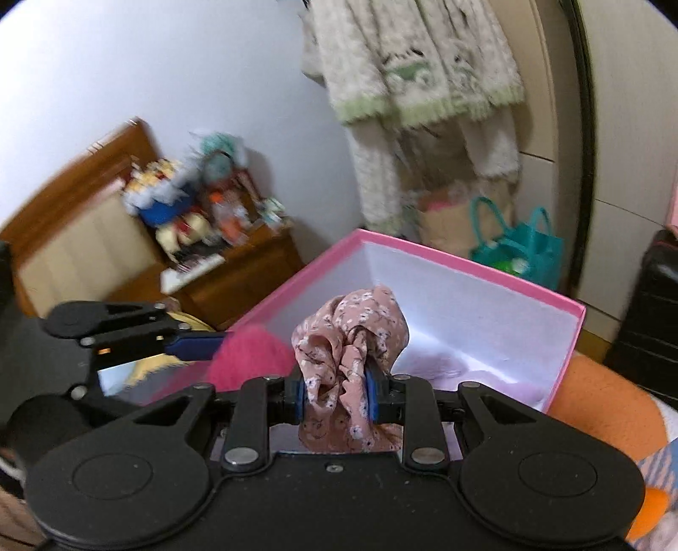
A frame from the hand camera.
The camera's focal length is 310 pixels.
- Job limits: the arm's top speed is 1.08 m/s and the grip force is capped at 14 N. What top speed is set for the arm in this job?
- 1.08 m/s
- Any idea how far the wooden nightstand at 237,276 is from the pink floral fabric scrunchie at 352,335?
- Estimated: 89.3 cm.
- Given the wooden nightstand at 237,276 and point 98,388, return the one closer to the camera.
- The nearer one is point 98,388.
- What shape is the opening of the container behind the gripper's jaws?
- The opening is rectangular.
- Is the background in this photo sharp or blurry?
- Blurry
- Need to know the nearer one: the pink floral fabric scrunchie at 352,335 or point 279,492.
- Closer: point 279,492
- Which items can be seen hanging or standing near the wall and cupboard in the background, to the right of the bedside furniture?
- Fluffy pale clothing, a beige bag and a teal bag
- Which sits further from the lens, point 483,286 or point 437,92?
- Point 437,92, by depth.
